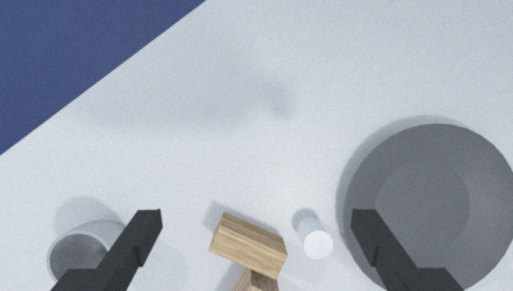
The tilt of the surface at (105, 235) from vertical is 1 degree.
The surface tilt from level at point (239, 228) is 90 degrees.
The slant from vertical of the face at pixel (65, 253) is 6 degrees.
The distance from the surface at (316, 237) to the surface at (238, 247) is 8 centimetres.
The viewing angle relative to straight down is 6 degrees.
